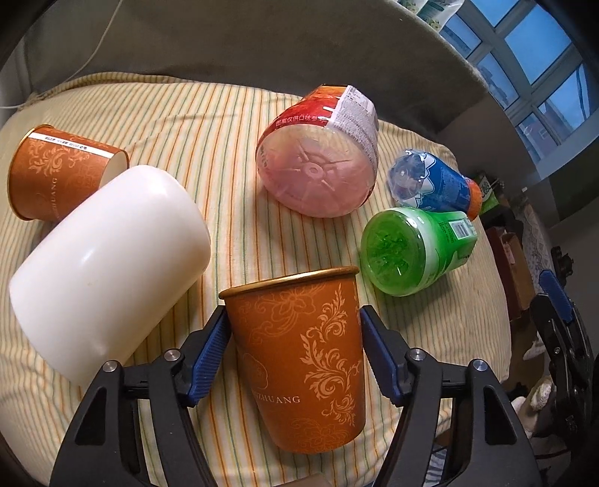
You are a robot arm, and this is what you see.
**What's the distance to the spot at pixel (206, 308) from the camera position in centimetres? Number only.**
12.8

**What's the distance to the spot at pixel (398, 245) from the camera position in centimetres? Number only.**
14.6

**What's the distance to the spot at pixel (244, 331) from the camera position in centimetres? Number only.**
9.1

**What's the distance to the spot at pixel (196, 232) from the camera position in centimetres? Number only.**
9.0

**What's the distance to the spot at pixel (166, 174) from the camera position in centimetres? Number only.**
8.8

